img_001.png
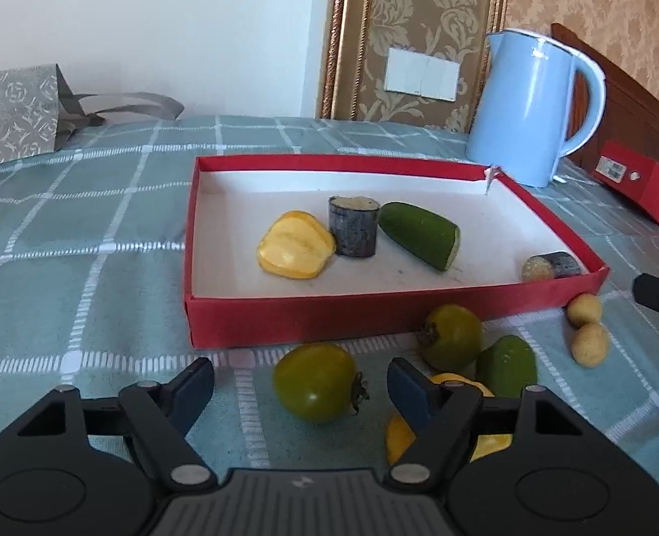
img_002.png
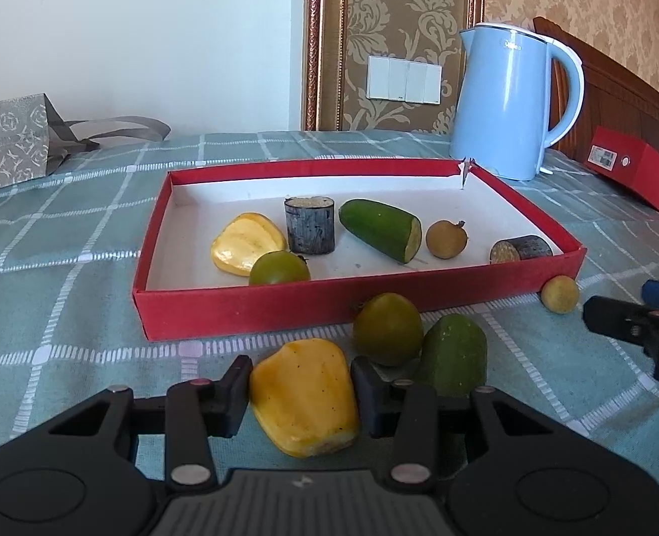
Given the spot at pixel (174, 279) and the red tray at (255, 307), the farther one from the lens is the spot at pixel (174, 279).
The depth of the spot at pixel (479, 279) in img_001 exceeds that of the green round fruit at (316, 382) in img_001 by thirteen centimetres.
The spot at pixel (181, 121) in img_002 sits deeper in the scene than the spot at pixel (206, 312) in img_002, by fifty-two centimetres.
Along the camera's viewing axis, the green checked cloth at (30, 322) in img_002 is eighteen centimetres out.
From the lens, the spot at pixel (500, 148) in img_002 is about fifty centimetres away.
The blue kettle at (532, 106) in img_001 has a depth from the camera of forty-six centimetres.
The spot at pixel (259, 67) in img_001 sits sixty-eight centimetres from the camera.
